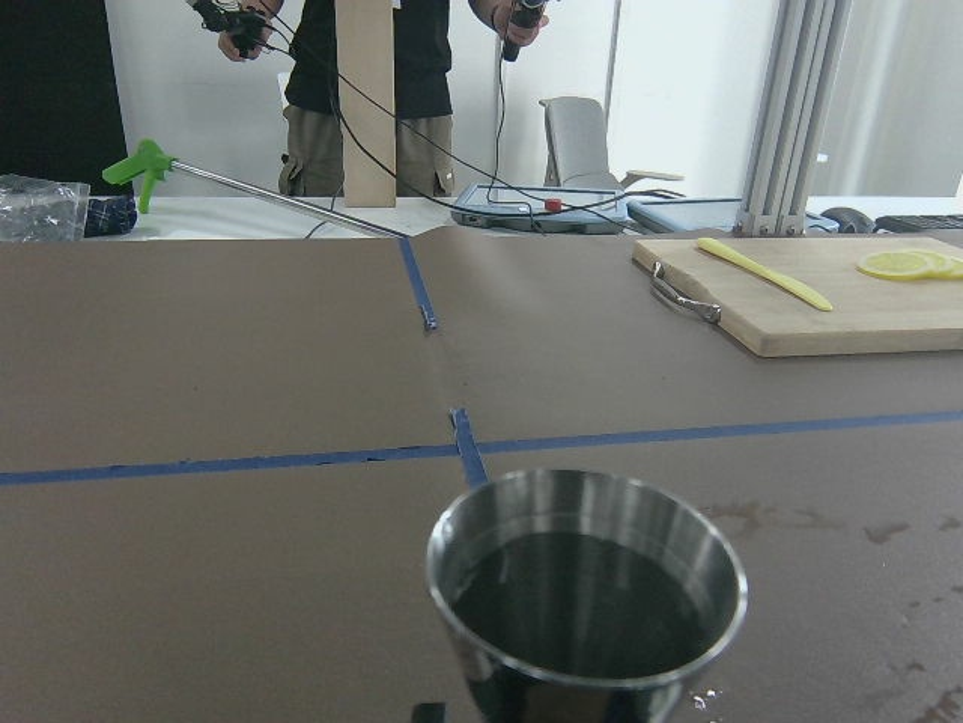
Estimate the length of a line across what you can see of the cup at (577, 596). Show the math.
Actual size ≈ 4.7 cm
Opposite edges: (431, 596), (747, 596)
Size in the image = 747 - 431 = 316 px
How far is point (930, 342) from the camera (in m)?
0.48
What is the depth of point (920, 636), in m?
0.25
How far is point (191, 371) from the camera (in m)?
0.42
